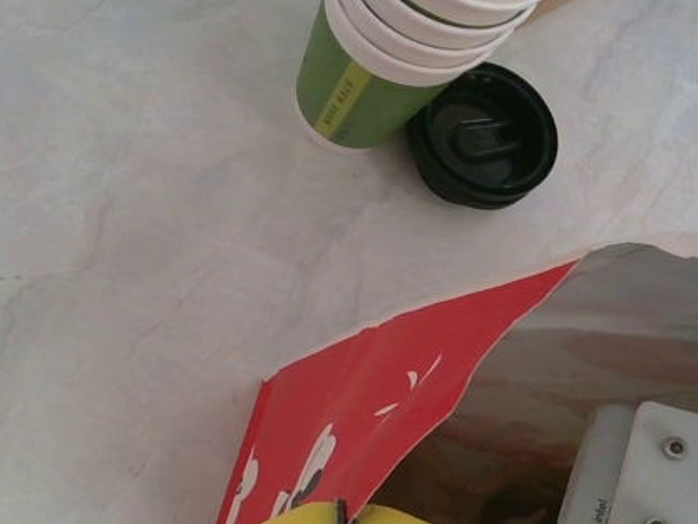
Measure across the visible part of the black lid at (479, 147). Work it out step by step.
Real size ≈ 9.0 cm
Edge pixels: (432, 190), (538, 95)
Size in the image = √((538 - 432)² + (190 - 95)²) = 142 px
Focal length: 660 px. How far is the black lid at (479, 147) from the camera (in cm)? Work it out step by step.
Depth = focal length × real size / size in the image = 660 × 9.0 / 142 = 41.8 cm
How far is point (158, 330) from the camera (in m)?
0.33
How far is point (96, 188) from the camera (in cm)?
34.0
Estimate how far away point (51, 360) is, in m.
0.31
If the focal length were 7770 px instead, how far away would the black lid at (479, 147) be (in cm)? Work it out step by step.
Depth = focal length × real size / size in the image = 7770 × 9.0 / 142 = 492.5 cm
